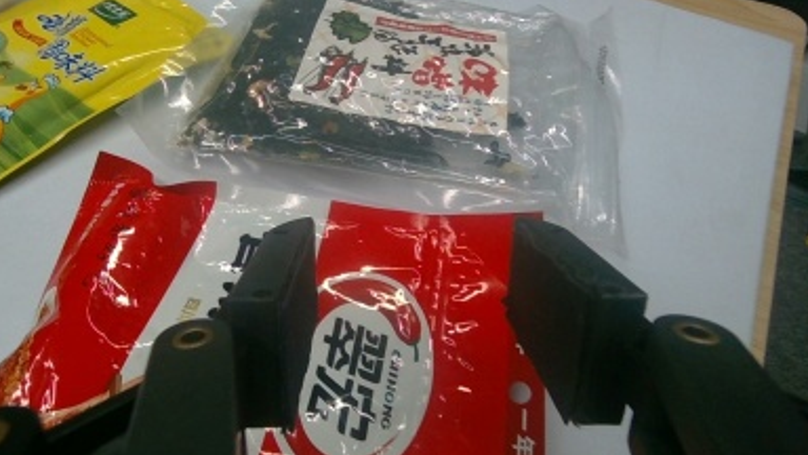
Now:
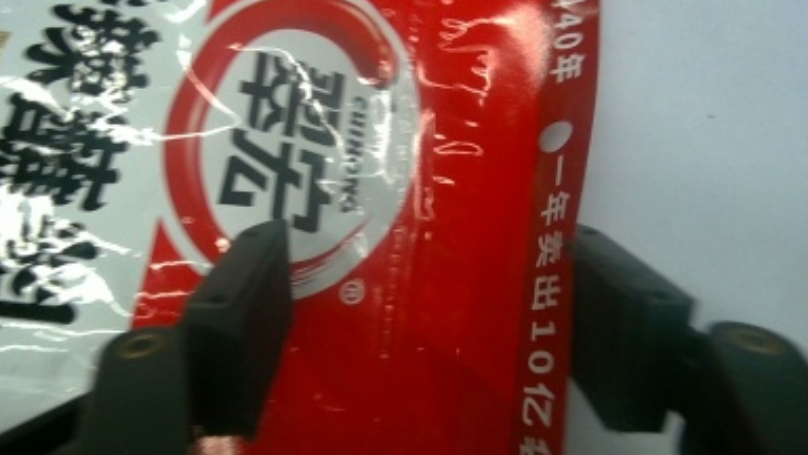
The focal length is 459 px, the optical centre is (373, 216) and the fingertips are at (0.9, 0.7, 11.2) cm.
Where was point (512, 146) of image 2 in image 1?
[490, 390]
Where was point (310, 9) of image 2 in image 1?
[370, 290]
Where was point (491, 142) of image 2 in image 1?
[477, 387]
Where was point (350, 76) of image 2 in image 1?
[391, 337]
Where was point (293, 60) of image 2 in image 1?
[357, 324]
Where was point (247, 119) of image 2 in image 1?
[326, 360]
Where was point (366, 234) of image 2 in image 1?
[395, 445]
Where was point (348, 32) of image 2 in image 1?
[392, 308]
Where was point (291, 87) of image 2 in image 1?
[355, 342]
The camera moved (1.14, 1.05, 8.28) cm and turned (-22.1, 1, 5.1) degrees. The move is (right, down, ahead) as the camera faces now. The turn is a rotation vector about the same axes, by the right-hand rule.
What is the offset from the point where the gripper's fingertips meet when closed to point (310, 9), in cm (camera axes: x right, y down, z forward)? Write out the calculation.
Match in image 1: (370, 290)
Lens distortion: small
Without the rotation = (370, 290) rotated by (22.1, -1, -5.1) degrees = (360, 111)
Parallax in y = 111 - 9 = 102 px
Pixels from centre = 111 - 216 = -105 px
Depth = (focal length · move down - pixels from centre · move ahead) / parallax = (459 · 1.05 - (-105) · 8.28) / 102 = (481.95 - (-869.4)) / 102 = 1351.35 / 102 = 13.2 cm
Right of the camera = (x - centre x) · depth / focal length = (310 - 373) · 13.2 / 459 = -1.8 cm
Down from the camera = (y - centre y) · depth / focal length = (9 - 216) · 13.2 / 459 = -6.0 cm
Offset = (right, down, depth) - fingertips = (-1.8, -6.0, 13.2) - (0.9, 0.7, 11.2) = (-2.7, -6.7, 2.0) cm
Is that point where the fingertips would close? no
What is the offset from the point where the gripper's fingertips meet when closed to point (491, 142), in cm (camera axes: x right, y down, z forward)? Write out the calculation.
Match in image 1: (477, 387)
Lens distortion: small
Without the rotation = (477, 387) rotated by (22.1, -1, -5.1) degrees = (469, 194)
Parallax in y = 194 - 142 = 52 px
Pixels from centre = 194 - 216 = -22 px
Depth = (focal length · move down - pixels from centre · move ahead) / parallax = (459 · 1.05 - (-22) · 8.28) / 52 = (481.95 - (-182.16)) / 52 = 664.11 / 52 = 12.8 cm
Right of the camera = (x - centre x) · depth / focal length = (491 - 373) · 12.8 / 459 = 3.3 cm
Down from the camera = (y - centre y) · depth / focal length = (142 - 216) · 12.8 / 459 = -2.1 cm
Offset = (right, down, depth) - fingertips = (3.3, -2.1, 12.8) - (0.9, 0.7, 11.2) = (2.4, -2.8, 1.6) cm
Is that point where the fingertips would close? no
